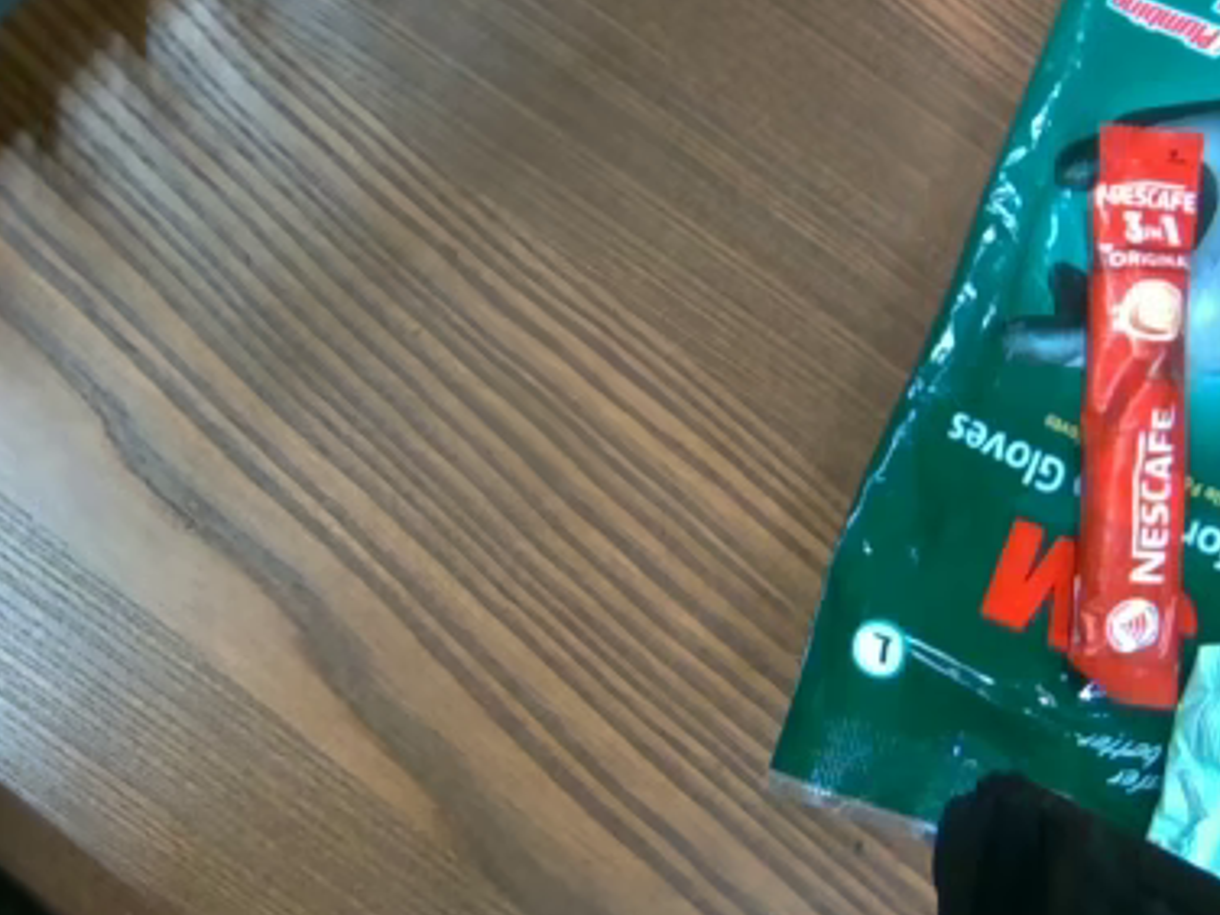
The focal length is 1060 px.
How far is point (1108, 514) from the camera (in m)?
0.276
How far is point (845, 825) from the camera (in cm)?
29.6
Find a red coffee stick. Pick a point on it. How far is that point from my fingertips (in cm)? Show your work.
Where the fingertips would meet: pixel (451, 832), depth ≈ 9.5 cm
Red coffee stick: pixel (1146, 199), depth ≈ 28.2 cm
Ahead = object depth - fingertip depth = 28.2 - 9.5 = 18.7 cm
Right of the fingertips ≈ 18.6 cm
Down from the fingertips ≈ -10.4 cm
Distance = sqrt(ahead^2 + right^2 + down^2) = sqrt(18.7^2 + 18.6^2 + (-10.4)^2) = 28.4 cm
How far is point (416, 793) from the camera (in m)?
0.296
